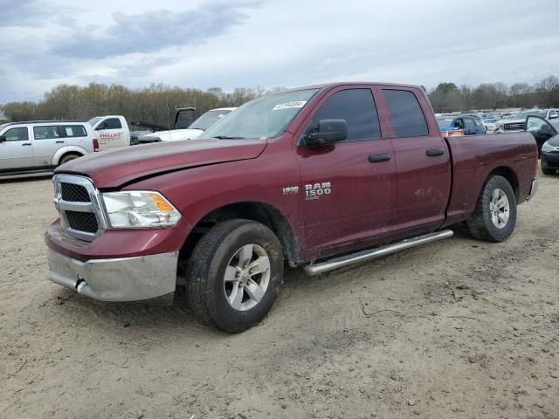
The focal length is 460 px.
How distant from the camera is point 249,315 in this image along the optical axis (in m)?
3.44

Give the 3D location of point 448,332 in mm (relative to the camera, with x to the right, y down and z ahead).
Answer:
(1236, 898, 3377)

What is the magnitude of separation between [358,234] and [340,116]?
1.08 meters

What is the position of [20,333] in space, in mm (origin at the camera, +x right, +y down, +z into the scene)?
(-1996, 959, 3559)

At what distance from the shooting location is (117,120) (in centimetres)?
1831

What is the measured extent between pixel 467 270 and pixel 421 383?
226cm

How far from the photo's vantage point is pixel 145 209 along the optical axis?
9.91ft

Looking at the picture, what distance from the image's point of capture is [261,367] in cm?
302

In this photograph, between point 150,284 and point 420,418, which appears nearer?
point 420,418

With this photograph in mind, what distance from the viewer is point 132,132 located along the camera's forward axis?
35031 mm

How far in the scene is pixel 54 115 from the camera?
65.8 m

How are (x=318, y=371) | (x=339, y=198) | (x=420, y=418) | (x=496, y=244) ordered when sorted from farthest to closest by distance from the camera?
(x=496, y=244) > (x=339, y=198) > (x=318, y=371) > (x=420, y=418)

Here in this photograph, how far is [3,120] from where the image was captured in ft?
165

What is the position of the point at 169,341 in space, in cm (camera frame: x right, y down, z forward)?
(-81, 97, 339)

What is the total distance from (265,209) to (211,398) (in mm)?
1496

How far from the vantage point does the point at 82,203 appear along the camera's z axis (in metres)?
3.25

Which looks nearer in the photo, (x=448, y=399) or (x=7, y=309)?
(x=448, y=399)

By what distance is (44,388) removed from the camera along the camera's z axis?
9.39ft

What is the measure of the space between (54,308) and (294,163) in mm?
2410

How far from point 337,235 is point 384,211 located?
62 centimetres

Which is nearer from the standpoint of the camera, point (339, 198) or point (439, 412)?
point (439, 412)

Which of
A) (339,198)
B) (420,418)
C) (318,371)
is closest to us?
(420,418)

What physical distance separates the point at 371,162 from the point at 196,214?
70.2 inches
